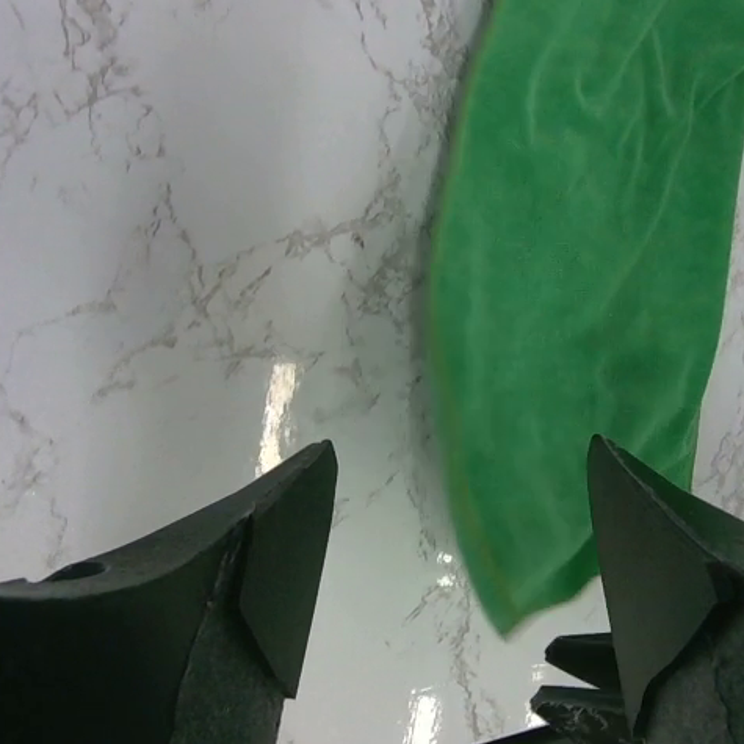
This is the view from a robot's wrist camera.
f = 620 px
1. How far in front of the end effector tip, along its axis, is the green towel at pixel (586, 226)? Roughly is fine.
About 23 cm.
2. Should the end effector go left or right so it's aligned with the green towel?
Right.
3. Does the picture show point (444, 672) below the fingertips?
Yes.
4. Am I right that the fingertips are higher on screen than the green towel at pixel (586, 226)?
No.
